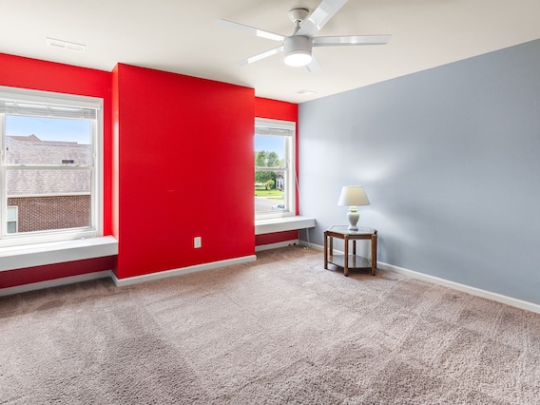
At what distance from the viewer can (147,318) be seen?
2591 mm

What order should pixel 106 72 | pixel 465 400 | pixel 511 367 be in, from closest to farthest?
pixel 465 400
pixel 511 367
pixel 106 72

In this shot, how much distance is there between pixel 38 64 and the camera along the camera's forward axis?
3.12 meters

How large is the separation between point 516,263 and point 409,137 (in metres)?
1.68

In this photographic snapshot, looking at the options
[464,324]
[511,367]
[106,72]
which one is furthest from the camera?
[106,72]

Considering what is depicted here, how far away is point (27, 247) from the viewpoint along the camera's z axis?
119 inches

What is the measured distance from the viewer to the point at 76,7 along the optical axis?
213 centimetres

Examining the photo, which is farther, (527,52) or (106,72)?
(106,72)

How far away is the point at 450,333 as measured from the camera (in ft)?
8.04

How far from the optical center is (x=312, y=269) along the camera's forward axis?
4.00 m

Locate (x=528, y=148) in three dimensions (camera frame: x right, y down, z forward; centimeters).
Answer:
(230, -48, 286)

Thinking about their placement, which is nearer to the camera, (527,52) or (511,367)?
(511,367)

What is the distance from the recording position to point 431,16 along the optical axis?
2.35m

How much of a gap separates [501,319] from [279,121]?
381 centimetres

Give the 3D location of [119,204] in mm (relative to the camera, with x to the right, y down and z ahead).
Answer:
(-1633, 26, 3276)

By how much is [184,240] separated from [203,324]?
1463 mm

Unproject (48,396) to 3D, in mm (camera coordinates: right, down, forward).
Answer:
(-1217, 1065, 1642)

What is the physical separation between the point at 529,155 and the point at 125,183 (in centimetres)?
391

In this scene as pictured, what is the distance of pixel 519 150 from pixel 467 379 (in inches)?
83.9

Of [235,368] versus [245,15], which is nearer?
[235,368]

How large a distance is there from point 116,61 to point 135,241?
1.93 metres

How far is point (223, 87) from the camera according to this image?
157 inches

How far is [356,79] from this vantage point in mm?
3919
